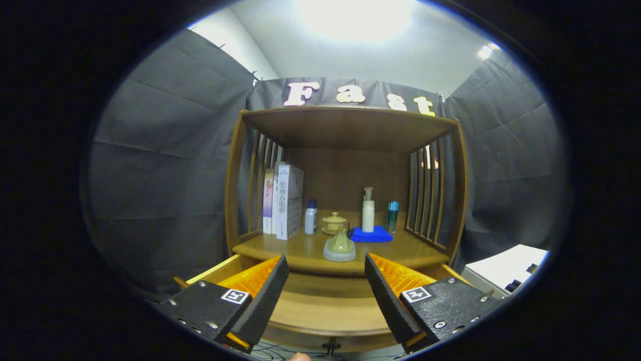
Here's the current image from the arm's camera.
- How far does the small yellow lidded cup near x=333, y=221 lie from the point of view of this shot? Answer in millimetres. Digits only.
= 516
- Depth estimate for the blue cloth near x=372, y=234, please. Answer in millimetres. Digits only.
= 481
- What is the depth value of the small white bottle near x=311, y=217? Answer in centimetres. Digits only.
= 51.7
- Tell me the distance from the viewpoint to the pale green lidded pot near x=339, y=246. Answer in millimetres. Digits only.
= 348
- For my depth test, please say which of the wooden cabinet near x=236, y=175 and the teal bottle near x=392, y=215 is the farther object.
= teal bottle
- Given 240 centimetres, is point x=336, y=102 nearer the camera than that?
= yep
